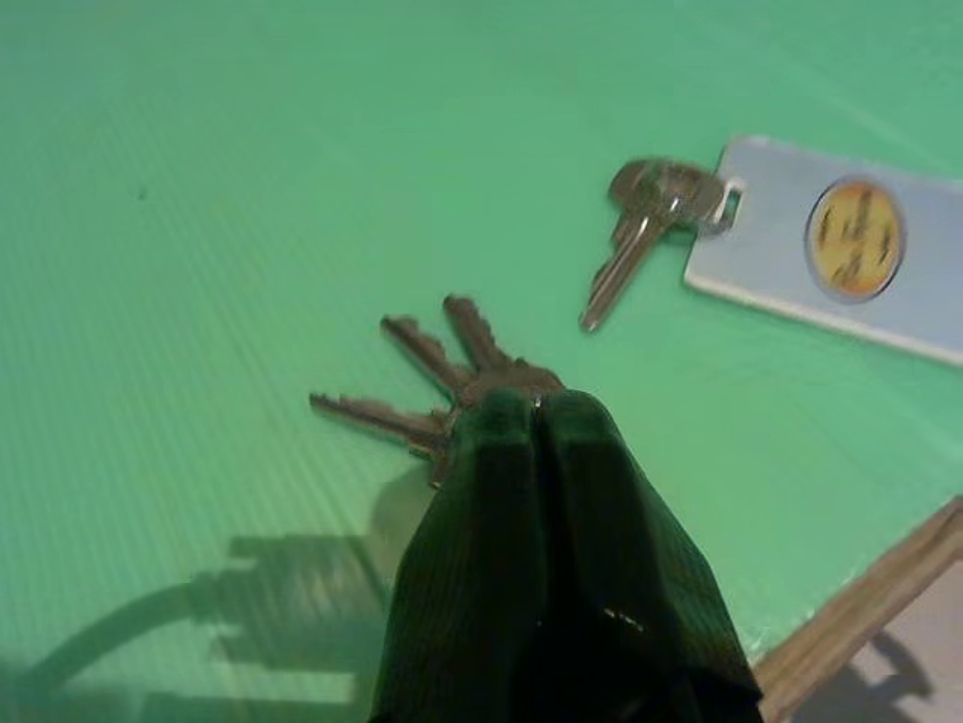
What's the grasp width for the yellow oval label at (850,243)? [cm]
2.3 cm

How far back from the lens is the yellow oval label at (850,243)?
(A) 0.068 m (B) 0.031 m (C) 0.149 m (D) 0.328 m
(C) 0.149 m

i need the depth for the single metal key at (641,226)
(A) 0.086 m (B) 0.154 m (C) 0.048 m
(B) 0.154 m

